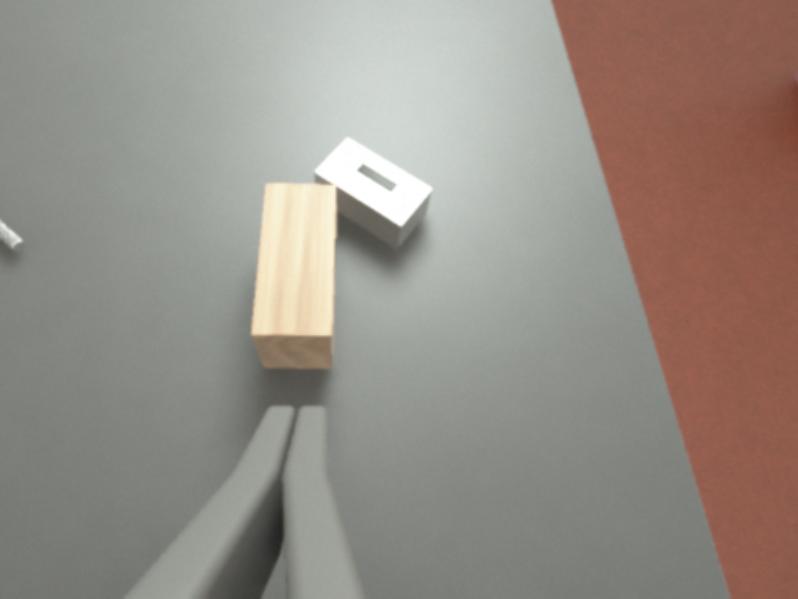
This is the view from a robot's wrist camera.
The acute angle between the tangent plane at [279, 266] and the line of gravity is 90 deg.
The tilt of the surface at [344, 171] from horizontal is 0 deg.
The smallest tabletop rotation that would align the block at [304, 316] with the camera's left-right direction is 89 deg.
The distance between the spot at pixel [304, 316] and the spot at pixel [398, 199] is 0.10 m.
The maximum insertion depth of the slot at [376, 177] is 0.01 m.
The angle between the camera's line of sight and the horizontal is 64 deg.
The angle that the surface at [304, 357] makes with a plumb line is 0 deg.
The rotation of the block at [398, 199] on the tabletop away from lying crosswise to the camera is 34 deg.
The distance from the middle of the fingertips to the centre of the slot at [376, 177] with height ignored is 0.19 m.
